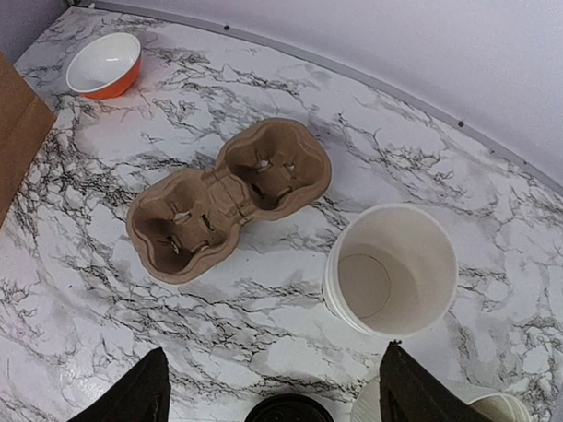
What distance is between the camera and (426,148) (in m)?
0.388

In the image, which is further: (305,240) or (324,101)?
(324,101)

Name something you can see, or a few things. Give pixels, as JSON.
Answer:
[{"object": "top cup", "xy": [394, 269]}]

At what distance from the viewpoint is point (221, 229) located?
12.99 inches

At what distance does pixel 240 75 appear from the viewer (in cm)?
41.9

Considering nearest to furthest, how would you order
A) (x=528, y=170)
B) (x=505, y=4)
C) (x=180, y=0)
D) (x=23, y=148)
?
(x=505, y=4) → (x=23, y=148) → (x=528, y=170) → (x=180, y=0)

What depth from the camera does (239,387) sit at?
28.8cm

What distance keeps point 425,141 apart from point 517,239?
0.188 metres

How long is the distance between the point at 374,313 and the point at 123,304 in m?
0.264

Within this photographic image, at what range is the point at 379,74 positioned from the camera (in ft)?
1.415

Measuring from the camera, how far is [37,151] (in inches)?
14.59

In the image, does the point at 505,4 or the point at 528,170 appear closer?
the point at 505,4

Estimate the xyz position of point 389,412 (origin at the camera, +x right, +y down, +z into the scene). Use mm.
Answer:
(35, 64, 84)

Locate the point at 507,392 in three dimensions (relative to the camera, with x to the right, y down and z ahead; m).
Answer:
(0.283, 0.226, 0.283)

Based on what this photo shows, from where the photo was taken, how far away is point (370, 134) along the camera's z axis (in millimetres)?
391

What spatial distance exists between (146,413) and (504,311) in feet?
1.334

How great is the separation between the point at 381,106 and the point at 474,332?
316 mm

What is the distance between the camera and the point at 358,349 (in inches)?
11.99
